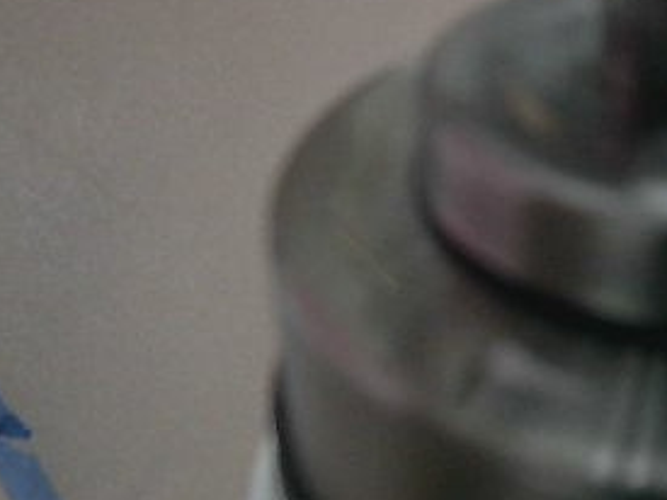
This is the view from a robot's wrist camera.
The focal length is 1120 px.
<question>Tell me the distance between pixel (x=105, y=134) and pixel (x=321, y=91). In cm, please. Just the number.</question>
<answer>9.8</answer>
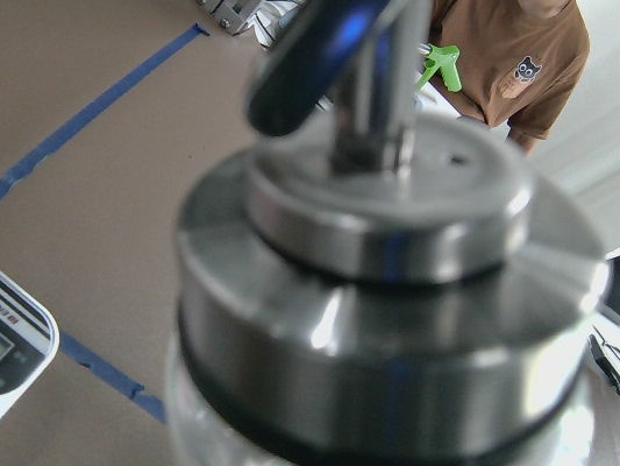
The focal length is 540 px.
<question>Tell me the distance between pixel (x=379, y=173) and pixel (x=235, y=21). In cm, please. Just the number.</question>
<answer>43.8</answer>
